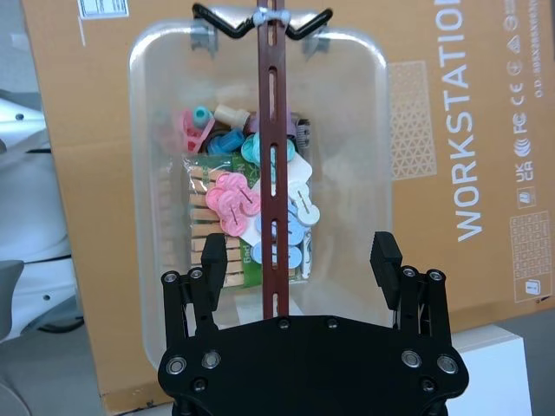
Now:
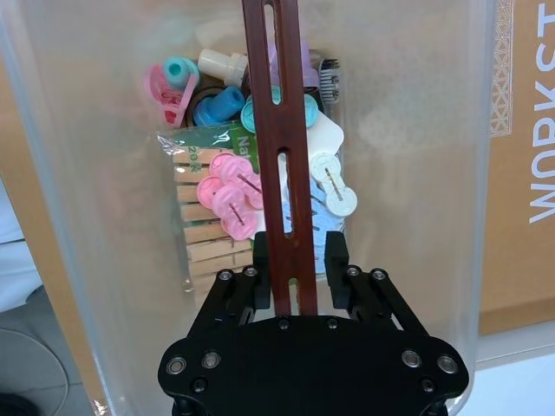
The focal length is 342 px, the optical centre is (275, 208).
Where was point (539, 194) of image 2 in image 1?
[462, 219]
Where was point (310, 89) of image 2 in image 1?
[290, 137]
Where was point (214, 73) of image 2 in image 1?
[225, 120]
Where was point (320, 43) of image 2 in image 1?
[298, 109]
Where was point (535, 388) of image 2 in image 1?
[476, 377]
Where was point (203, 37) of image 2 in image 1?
[220, 97]
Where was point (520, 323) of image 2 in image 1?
[461, 324]
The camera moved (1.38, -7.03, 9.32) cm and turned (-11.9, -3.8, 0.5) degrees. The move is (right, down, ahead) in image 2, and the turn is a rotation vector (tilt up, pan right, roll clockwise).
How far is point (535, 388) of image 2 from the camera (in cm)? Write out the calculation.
Match in image 1: (476, 377)
Lens distortion: small
Corrected for the turn = (476, 377) rotated by (11.9, 3.8, -0.5) degrees = (492, 299)
Shift in y = 299 - 388 = -89 px
Pixels from centre = 299 - 208 = 91 px
Depth = (focal length * move down - pixels from centre * move ahead) / shift = (342 * (-7.03) - 91 * 9.32) / (-89) = (-2404.26 - 848.12) / (-89) = -3252.38 / (-89) = 36.5 cm
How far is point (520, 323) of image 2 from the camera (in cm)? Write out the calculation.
Match in image 1: (461, 324)
Lens distortion: small
Corrected for the turn = (461, 324) rotated by (11.9, 3.8, -0.5) degrees = (483, 250)
Shift in y = 250 - 323 = -73 px
Pixels from centre = 250 - 208 = 42 px
Depth = (focal length * move down - pixels from centre * move ahead) / shift = (342 * (-7.03) - 42 * 9.32) / (-73) = (-2404.26 - 391.44) / (-73) = -2795.7 / (-73) = 38.3 cm
